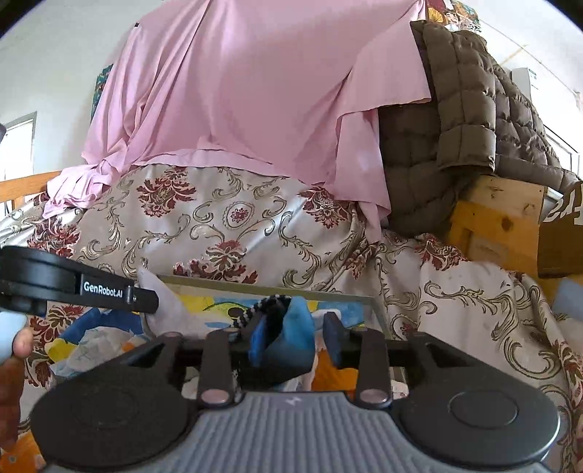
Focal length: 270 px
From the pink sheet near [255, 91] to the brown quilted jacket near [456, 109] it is 0.67 m.
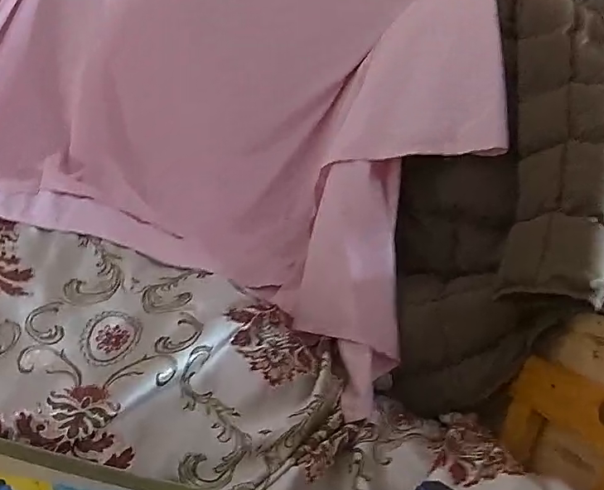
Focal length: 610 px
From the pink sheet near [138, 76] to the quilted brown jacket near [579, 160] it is 0.73 m.
